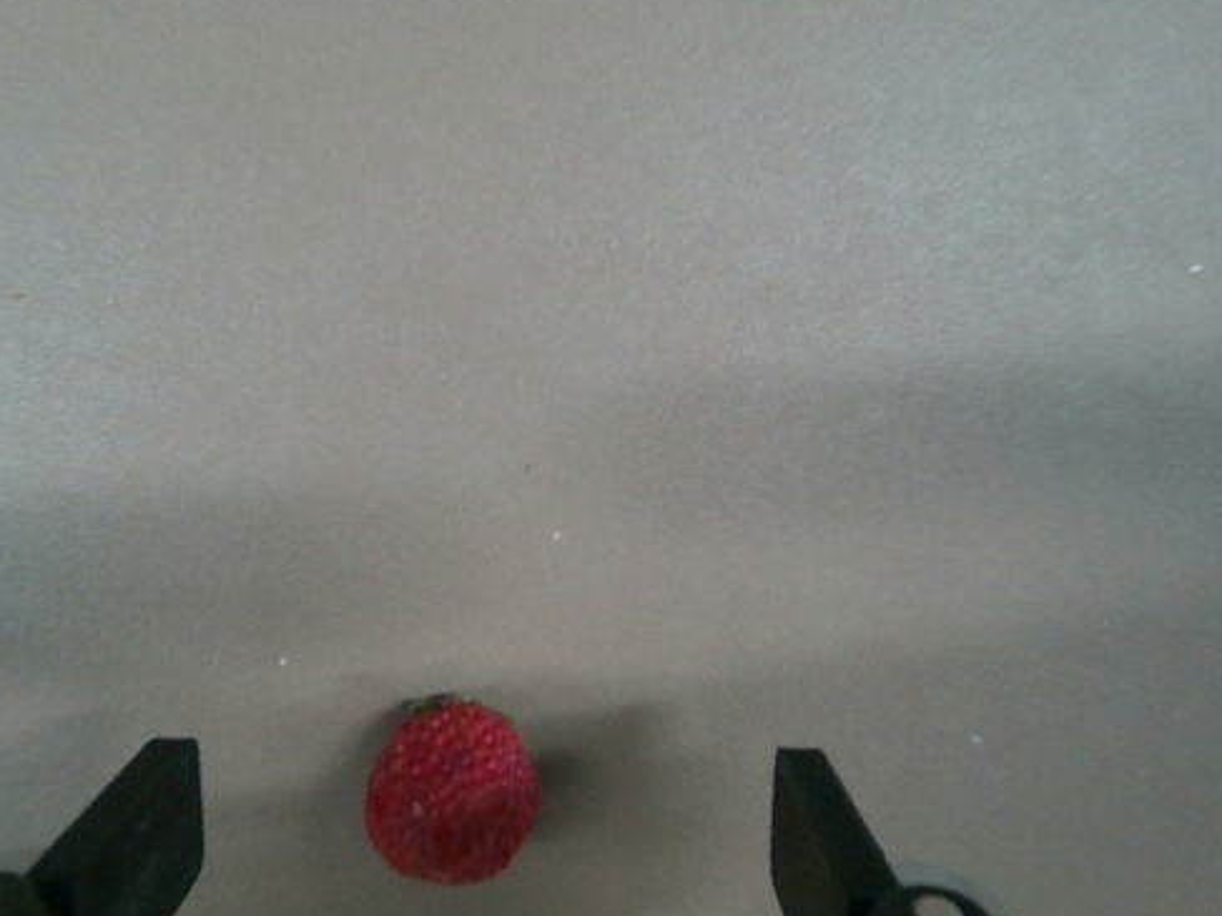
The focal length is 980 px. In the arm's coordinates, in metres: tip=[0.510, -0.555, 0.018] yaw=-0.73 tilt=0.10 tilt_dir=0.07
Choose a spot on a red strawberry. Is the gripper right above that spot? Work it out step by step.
Red strawberry: pixel (455, 789)
Where the gripper would land: (488, 791)
Offset right in the picture ≈ -0.006 m
Offset up in the picture ≈ 0.000 m
Picture right, in the arm's axes = (cos(yaw), sin(yaw)) = (cos(-0.73), sin(-0.73)) = (0.745, -0.667)
Picture up, in the arm's axes = (-sin(yaw), cos(yaw)) = (0.667, 0.745)
Move = offset right · picture right + offset up · picture up = -0.006 · (0.745, -0.667) + 0.000 · (0.667, 0.745) = (-0.004, 0.004) m
Goal = tip + move = (0.510, -0.555) + (-0.004, 0.004) = (0.506, -0.551) m
Length of the move = √((-0.004)² + 0.004²) = 0.006 m
Lined up (within 0.02 m)? 0.006 < 0.02, so yes
